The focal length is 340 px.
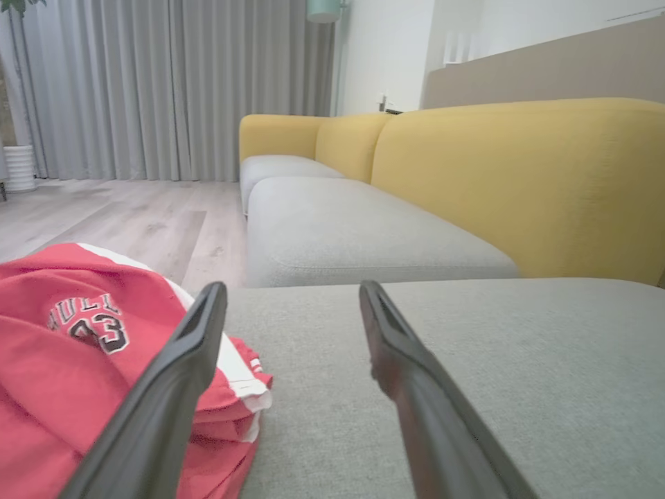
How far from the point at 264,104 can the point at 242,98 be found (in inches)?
8.81

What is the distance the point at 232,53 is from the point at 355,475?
145.41 inches

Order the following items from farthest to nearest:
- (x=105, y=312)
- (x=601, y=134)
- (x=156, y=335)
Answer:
(x=601, y=134)
(x=156, y=335)
(x=105, y=312)

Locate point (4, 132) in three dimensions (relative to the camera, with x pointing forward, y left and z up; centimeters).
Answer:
(225.6, 248.1, 90.2)

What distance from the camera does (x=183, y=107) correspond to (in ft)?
10.398

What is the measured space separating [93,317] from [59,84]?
3.842 m

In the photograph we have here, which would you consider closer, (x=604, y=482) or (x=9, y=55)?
(x=604, y=482)

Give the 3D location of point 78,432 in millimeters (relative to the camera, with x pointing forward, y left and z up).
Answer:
(137, 117, -85)

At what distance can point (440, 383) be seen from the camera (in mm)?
70

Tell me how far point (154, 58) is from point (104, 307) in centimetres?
363.9

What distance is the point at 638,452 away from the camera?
23.8 centimetres

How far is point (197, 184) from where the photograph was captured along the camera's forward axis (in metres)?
3.203

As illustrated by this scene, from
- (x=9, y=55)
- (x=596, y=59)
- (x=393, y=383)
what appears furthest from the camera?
(x=9, y=55)

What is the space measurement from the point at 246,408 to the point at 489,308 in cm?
33.2

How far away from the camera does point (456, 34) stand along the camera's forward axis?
179.0cm

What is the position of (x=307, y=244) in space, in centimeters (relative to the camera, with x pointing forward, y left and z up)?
(69.0, 5.1, 1.0)

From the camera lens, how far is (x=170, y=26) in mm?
2939

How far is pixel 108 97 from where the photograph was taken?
9.683ft

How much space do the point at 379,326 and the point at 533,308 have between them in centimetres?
42.4

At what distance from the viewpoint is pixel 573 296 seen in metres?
0.496

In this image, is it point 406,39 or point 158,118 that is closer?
point 406,39

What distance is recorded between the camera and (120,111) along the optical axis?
301.4 centimetres
